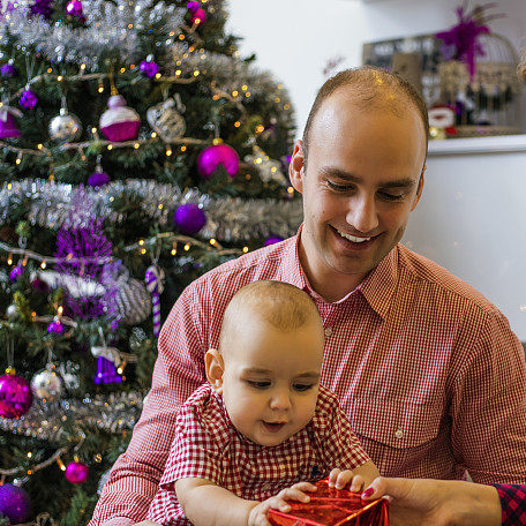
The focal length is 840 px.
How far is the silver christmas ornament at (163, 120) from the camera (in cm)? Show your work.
Opposite edges: (161, 102), (175, 142)
Real span ≈ 10.9 cm
Span in the image = √((175 − 161)² + (142 − 102)²) = 42 px
Distance = focal length × real span / span in the image = 840 × 10.9 / 42 = 218.0 cm
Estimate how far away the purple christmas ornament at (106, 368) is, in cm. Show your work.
Opposite edges: (103, 356), (103, 384)
Real span ≈ 7.4 cm
Span in the image = 384 − 356 = 28 px
Distance = focal length × real span / span in the image = 840 × 7.4 / 28 = 222.0 cm
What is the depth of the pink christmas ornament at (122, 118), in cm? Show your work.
Opposite edges: (119, 95), (119, 142)
Real span ≈ 12.1 cm
Span in the image = 142 − 95 = 47 px
Distance = focal length × real span / span in the image = 840 × 12.1 / 47 = 216.3 cm
